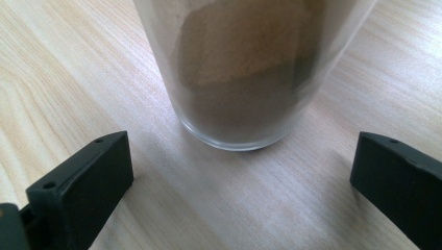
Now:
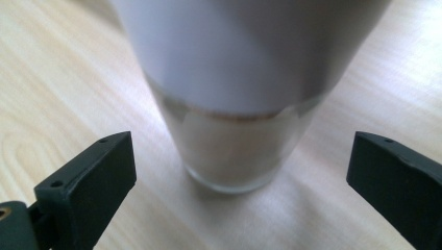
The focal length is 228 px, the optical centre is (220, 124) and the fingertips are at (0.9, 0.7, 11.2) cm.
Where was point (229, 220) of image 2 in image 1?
[227, 185]
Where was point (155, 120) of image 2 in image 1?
[149, 69]
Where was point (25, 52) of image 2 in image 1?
out of view
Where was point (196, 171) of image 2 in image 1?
[192, 126]
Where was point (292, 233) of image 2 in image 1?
[303, 206]
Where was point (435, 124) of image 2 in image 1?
out of view
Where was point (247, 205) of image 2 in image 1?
[250, 169]
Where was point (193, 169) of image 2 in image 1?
[188, 124]
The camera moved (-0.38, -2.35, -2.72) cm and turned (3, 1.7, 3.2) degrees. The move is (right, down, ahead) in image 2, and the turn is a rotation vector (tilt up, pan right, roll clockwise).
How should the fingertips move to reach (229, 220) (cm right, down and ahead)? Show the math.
Same point in image 1: (227, 185)
Lens distortion: small
Without the rotation = (227, 185) rotated by (-3, -1.7, -3.2) degrees = (224, 198)
Disparity in y = 198 − 220 = -22 px
Pixels from centre = 198 − 124 = 74 px
Depth = (focal length × move down − pixels from centre × move ahead) / disparity = (228 × (-2.35) − 74 × (-2.72)) / (-22) = (-535.8 − (-201.28)) / (-22) = -334.52 / (-22) = 15.2 cm
Right of the camera = (x − centre x) × depth / focal length = (229 − 220) × 15.2 / 228 = 0.6 cm
Down from the camera = (y − centre y) × depth / focal length = (220 − 124) × 15.2 / 228 = 6.4 cm
From the fingertips = (right, down, depth) − fingertips = (0.6, 6.4, 15.2) − (0.9, 0.7, 11.2) = (-0.3, 5.7, 4.0) cm
Between the fingers? no
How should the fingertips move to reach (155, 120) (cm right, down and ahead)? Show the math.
Same point in image 1: (149, 69)
Lens distortion: small
Without the rotation = (149, 69) rotated by (-3, -1.7, -3.2) degrees = (140, 85)
Disparity in y = 85 − 120 = -35 px
Pixels from centre = 85 − 124 = -39 px
Depth = (focal length × move down − pixels from centre × move ahead) / disparity = (228 × (-2.35) − (-39) × (-2.72)) / (-35) = (-535.8 − 106.08) / (-35) = -641.88 / (-35) = 18.3 cm
Right of the camera = (x − centre x) × depth / focal length = (155 − 220) × 18.3 / 228 = -5.2 cm
Down from the camera = (y − centre y) × depth / focal length = (120 − 124) × 18.3 / 228 = -0.3 cm
From the fingertips = (right, down, depth) − fingertips = (-5.2, -0.3, 18.3) − (0.9, 0.7, 11.2) = (-6.1, -1.0, 7.1) cm
Between the fingers? no
